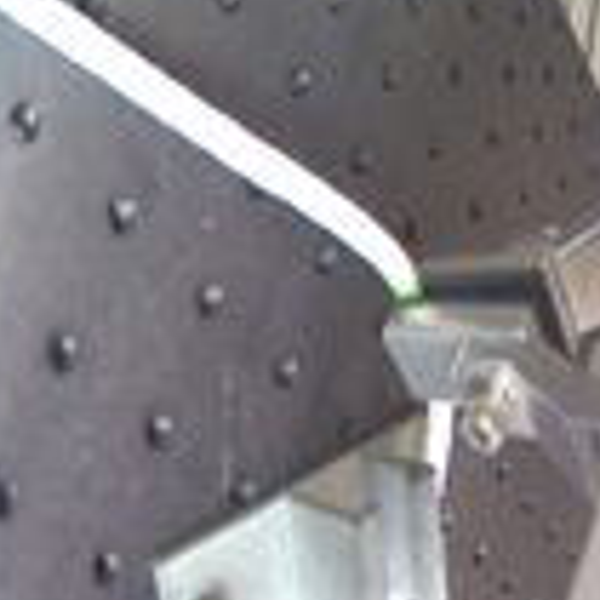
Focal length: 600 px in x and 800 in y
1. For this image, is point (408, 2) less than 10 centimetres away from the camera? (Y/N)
N
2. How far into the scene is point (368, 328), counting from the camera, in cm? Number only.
16.1
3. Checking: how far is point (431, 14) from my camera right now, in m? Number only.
0.183
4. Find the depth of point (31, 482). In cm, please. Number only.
10.5
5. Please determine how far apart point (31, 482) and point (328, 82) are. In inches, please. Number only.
4.1
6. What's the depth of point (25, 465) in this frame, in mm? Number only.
105
